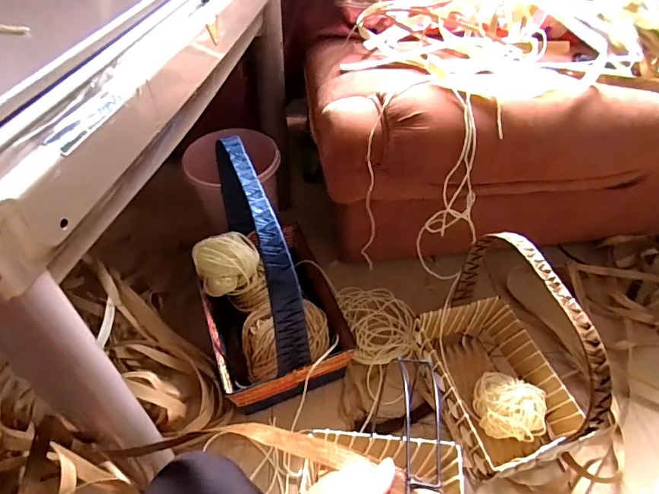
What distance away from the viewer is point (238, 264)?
1057mm

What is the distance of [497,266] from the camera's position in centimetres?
127.7

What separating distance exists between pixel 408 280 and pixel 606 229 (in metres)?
0.671

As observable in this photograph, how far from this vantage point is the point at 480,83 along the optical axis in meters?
0.940

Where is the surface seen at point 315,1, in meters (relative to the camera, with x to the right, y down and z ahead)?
(-0.038, -0.698, 1.262)

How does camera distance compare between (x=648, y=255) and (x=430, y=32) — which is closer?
(x=430, y=32)

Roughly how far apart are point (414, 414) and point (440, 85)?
0.712 meters

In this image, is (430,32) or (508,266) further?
(508,266)

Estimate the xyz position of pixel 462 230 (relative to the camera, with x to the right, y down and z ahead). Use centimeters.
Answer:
(33.5, -4.0, 107.8)

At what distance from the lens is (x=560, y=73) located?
95.5cm

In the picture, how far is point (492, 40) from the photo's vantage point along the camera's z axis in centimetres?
107.5

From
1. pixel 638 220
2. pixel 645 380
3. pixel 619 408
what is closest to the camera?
pixel 619 408

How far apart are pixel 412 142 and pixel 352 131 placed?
119mm

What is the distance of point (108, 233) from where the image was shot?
126.9 centimetres

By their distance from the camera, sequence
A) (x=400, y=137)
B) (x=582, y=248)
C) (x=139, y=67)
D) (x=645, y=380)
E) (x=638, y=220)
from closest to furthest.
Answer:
(x=139, y=67) → (x=400, y=137) → (x=645, y=380) → (x=638, y=220) → (x=582, y=248)

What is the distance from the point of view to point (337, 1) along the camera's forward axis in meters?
1.178

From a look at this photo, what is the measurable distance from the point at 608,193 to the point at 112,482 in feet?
4.379

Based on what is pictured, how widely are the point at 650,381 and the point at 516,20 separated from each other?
3.338ft

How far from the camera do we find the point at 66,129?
0.413 meters

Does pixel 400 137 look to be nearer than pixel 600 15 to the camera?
Yes

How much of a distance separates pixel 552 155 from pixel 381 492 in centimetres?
79.9

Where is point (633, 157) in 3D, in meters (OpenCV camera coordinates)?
(0.650, -0.190, 0.890)

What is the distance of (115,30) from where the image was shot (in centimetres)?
46.0
